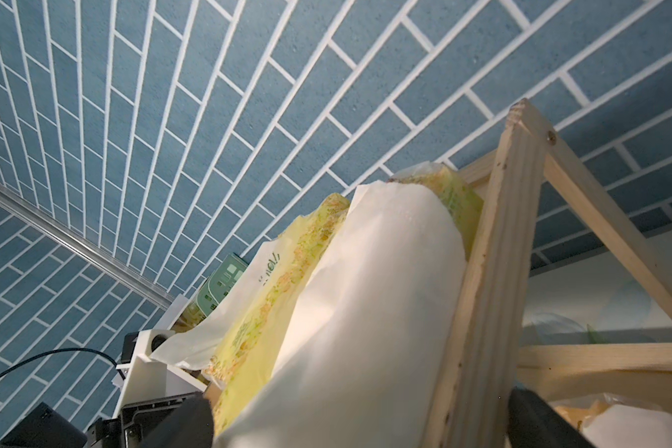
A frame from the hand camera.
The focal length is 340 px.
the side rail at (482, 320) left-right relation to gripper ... Right.
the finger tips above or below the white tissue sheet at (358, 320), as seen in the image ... Below.
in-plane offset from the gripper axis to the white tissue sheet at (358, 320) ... Right 2 millimetres / up 17 millimetres.
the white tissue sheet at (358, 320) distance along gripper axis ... 14 millimetres.
